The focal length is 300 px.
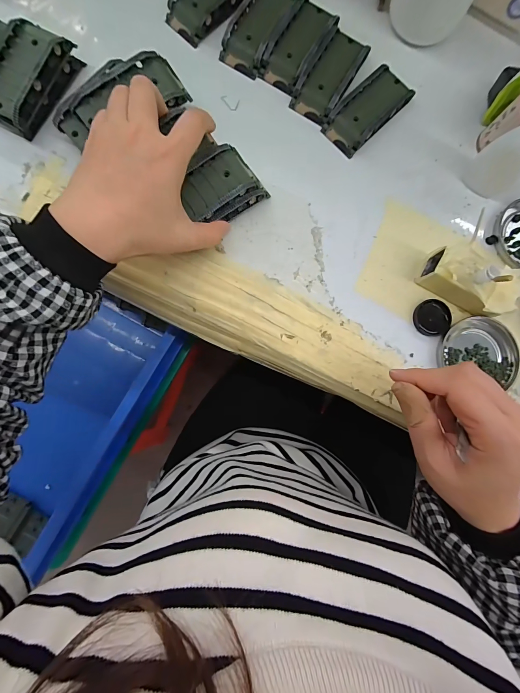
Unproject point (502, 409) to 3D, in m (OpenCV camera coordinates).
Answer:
(0.149, 0.039, 0.187)

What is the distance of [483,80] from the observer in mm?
333

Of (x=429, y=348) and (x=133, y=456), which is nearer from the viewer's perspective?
(x=429, y=348)

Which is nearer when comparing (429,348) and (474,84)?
(429,348)

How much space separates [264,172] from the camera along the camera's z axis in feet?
0.996

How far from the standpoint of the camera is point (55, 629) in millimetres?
139

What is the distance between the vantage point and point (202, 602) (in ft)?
0.477

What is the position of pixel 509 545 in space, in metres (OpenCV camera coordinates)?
(0.178, 0.142, 0.216)

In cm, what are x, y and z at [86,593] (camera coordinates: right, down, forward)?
(-9.0, 12.9, 15.8)

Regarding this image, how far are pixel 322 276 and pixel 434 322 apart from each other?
0.393 ft

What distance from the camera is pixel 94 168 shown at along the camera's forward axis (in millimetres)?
200

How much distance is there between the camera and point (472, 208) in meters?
0.317

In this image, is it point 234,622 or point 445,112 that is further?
point 445,112

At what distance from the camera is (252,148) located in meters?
0.305

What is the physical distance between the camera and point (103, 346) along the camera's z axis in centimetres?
45.1

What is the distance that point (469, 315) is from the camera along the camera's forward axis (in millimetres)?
302

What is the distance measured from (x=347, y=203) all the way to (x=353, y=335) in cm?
13.5

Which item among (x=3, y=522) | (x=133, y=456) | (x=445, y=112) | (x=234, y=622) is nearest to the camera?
(x=234, y=622)

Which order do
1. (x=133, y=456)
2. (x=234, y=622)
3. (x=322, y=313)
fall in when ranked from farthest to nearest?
(x=133, y=456) → (x=322, y=313) → (x=234, y=622)

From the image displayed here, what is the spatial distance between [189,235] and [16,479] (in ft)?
1.288

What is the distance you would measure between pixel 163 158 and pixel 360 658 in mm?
315

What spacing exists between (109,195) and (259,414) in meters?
0.450

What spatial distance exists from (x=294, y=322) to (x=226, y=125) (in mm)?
210
